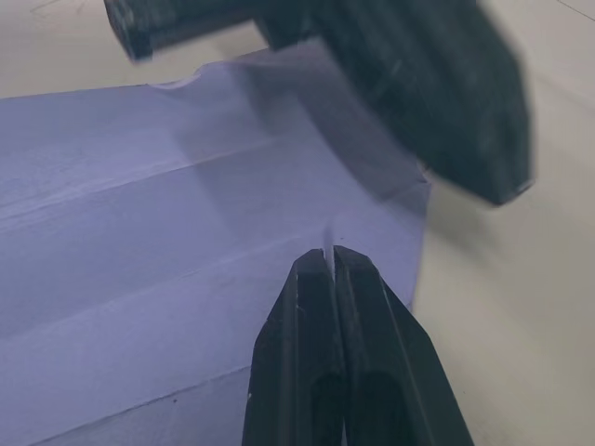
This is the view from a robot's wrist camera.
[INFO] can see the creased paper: Yes
